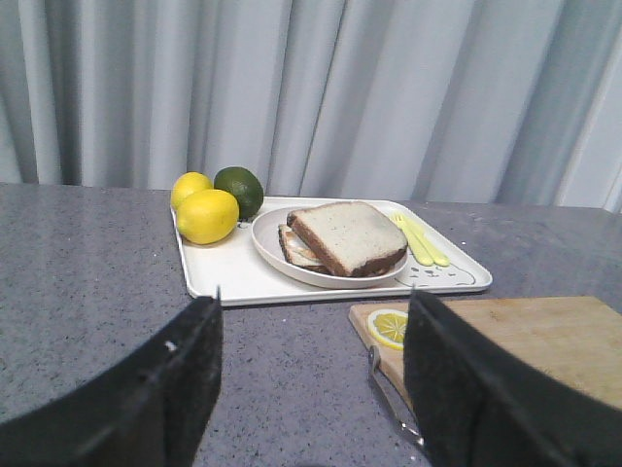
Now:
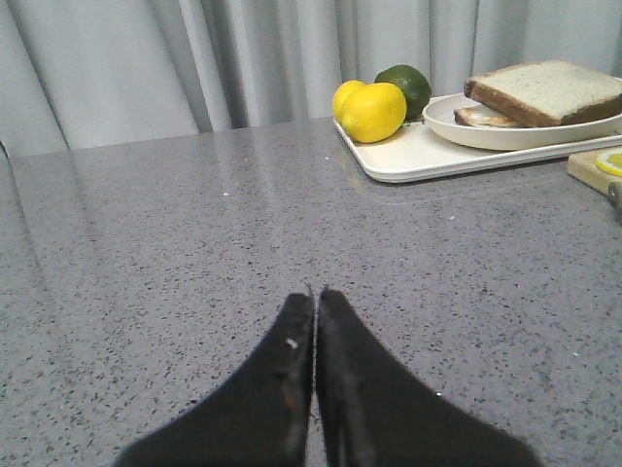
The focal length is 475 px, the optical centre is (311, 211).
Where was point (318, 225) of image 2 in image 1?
hidden
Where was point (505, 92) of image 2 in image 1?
[317, 234]
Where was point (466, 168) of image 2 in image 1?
[273, 301]
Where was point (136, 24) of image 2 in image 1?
out of view
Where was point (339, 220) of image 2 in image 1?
hidden
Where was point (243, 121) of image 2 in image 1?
[76, 176]
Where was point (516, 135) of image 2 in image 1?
[317, 278]
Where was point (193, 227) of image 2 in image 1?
out of view
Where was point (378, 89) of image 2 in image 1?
[215, 198]
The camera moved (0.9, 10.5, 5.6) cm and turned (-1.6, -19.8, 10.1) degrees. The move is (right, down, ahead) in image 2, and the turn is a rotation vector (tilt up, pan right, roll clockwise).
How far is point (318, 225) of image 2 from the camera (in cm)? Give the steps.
Same point in image 1: hidden, so can't triangulate
Depth by eye ≈ 36.1 cm
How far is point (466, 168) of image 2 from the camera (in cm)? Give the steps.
Same point in image 1: (273, 301)
Lens distortion: small
Corrected for the turn = (273, 301) rotated by (1.6, 19.8, -10.1) degrees = (455, 281)
Parallax in y = 281 − 168 = 113 px
Pixels from centre = 281 − 211 = 70 px
Depth = (focal length × move down − pixels from centre × move ahead) / parallax = (475 × 10.5 − 70 × 5.6) / 113 = (4987.5 − 392) / 113 = 4595.5 / 113 = 40.7 cm
